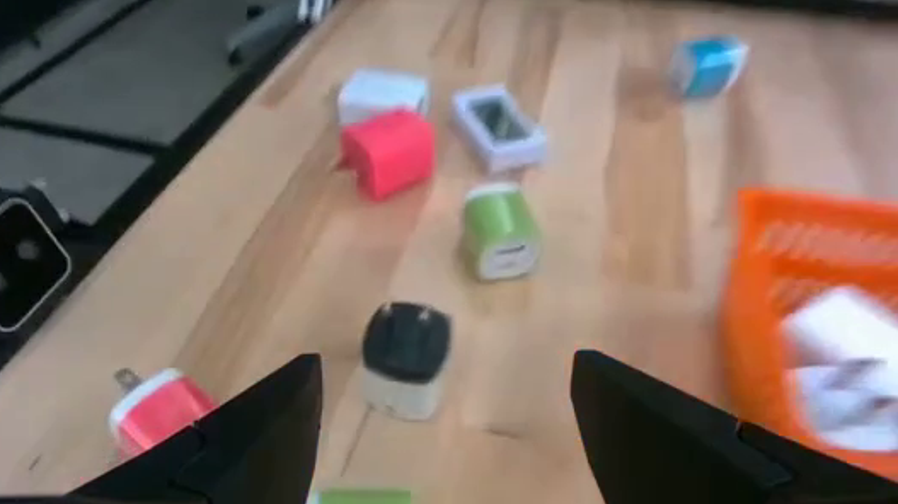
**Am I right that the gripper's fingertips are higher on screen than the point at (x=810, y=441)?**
Yes.

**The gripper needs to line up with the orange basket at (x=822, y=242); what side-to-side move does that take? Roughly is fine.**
153 millimeters to the right.

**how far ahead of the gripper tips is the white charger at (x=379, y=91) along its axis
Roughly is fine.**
249 millimeters.

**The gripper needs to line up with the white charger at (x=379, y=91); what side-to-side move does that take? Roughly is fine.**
28 millimeters to the left.

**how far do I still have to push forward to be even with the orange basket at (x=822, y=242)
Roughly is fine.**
115 millimeters.

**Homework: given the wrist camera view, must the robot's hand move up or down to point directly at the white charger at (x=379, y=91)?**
Up.

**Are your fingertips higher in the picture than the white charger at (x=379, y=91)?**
No.

